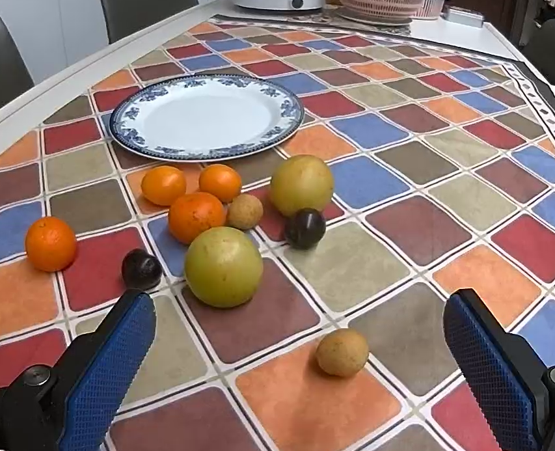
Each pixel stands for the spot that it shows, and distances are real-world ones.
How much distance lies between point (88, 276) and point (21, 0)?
110.7 centimetres

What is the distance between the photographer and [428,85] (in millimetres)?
559

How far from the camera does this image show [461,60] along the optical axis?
69.4cm

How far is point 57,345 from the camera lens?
8.70 inches

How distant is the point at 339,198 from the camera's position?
0.341m

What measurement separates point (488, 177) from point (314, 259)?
223 millimetres

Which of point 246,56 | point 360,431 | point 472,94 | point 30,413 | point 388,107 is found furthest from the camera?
point 246,56

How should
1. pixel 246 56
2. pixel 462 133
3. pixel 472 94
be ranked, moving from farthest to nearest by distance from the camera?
1. pixel 246 56
2. pixel 472 94
3. pixel 462 133

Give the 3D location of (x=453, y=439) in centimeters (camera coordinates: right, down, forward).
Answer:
(9.3, 12.0, 18.2)

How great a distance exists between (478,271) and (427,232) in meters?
0.054

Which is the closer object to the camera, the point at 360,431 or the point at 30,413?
the point at 30,413

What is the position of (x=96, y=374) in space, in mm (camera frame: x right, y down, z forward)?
(-41, 34, 80)

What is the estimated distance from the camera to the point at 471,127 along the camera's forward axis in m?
0.459

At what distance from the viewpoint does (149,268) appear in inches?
9.86

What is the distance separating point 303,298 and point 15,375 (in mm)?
197

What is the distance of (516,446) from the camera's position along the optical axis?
0.061m

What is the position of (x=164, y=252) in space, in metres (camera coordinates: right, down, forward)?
(-0.083, 0.021, 0.289)

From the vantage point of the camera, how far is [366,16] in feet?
2.743

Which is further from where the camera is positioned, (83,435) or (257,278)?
(257,278)

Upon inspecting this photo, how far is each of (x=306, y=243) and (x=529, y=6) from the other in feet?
8.032

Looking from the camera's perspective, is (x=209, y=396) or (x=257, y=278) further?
(x=257, y=278)

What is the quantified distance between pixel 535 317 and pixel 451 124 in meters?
0.297

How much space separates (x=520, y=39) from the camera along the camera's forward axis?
6.225ft
